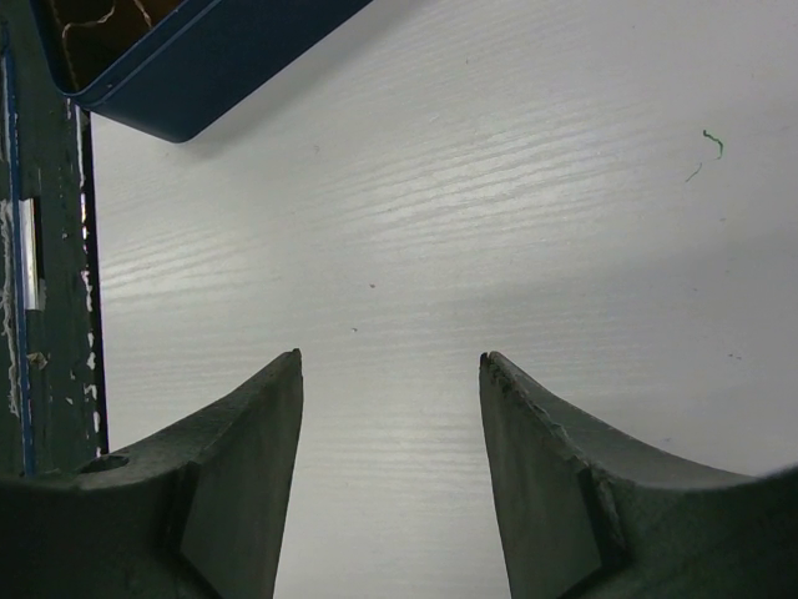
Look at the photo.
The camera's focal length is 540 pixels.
Input: Assuming the camera doesn't move, which way should the dark blue gridded box located at (167, 74) be pushed sideways so it sits in the horizontal centre of the image? Return JSON.
Output: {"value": "right"}
Input: The brown insert located at (101, 25) right of jaws? Return JSON.
Output: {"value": false}
